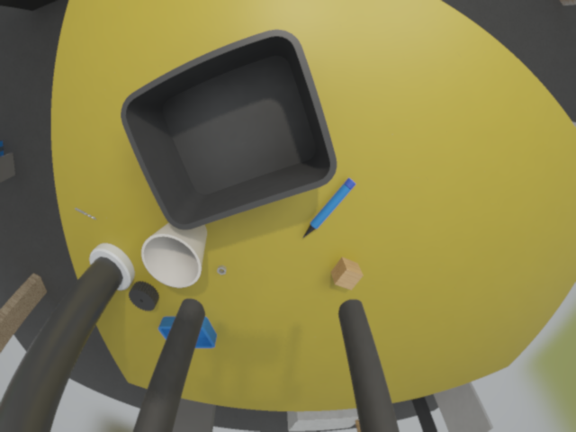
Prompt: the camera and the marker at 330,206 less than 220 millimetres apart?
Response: No.

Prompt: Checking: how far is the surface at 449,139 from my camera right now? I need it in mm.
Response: Depth: 288 millimetres.

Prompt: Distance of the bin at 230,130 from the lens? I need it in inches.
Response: Somewhere near 10.8 inches.

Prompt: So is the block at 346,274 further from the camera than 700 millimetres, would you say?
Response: No.

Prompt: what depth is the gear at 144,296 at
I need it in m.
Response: Close to 0.355 metres.

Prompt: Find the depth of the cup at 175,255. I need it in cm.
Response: 31.3 centimetres.

